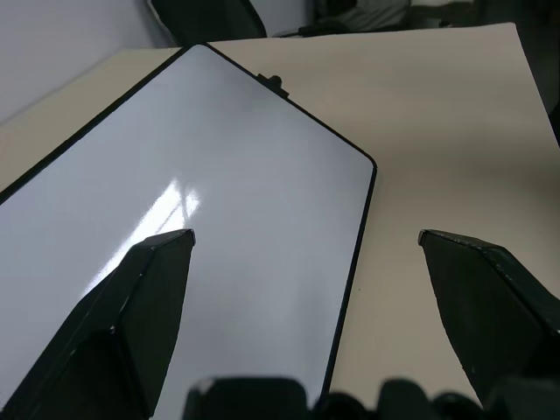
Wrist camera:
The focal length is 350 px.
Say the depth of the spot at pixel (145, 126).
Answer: 227 millimeters
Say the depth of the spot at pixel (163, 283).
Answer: 77 millimeters
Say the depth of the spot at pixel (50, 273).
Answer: 160 millimeters
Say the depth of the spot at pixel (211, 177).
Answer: 233 millimeters
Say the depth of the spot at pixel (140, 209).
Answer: 198 millimeters
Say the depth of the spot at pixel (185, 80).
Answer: 265 millimeters
